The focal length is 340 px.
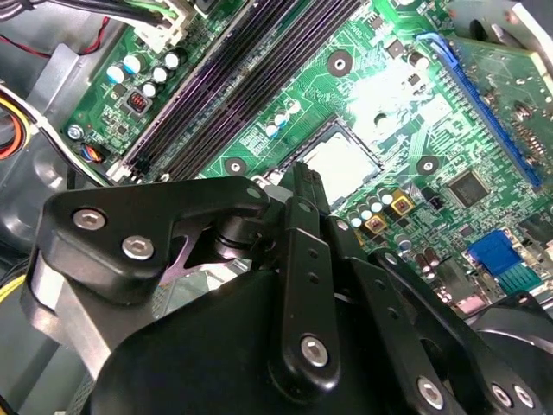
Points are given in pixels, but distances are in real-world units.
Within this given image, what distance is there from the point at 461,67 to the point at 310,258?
0.122m

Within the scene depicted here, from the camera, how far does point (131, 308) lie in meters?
0.071

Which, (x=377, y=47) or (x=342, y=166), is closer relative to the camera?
(x=377, y=47)

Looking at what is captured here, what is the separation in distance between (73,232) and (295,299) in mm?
47

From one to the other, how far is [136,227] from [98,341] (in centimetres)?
2.4

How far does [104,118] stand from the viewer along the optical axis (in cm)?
17.6

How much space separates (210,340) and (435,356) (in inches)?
2.78

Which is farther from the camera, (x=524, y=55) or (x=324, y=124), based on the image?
(x=324, y=124)

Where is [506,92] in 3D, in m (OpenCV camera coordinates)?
(0.087, -0.042, 0.127)

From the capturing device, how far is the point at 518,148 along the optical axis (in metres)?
0.169

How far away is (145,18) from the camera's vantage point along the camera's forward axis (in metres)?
0.123

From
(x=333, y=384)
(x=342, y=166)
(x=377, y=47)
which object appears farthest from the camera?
(x=342, y=166)

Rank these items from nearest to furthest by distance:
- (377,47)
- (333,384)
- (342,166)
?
(333,384) → (377,47) → (342,166)

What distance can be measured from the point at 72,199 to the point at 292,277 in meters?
0.052

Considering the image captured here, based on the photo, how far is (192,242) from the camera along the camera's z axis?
0.333 ft

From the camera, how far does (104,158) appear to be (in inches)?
7.14

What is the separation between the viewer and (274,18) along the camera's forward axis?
149mm

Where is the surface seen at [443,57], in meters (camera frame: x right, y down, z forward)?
(0.073, -0.064, 0.148)

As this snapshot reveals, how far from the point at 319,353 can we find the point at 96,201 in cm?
5.8

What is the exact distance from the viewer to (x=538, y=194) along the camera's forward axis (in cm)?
19.8

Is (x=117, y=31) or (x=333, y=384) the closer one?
(x=333, y=384)

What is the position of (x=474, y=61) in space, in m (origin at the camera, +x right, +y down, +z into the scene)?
(0.077, -0.056, 0.132)

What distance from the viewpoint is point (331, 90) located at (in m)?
0.169
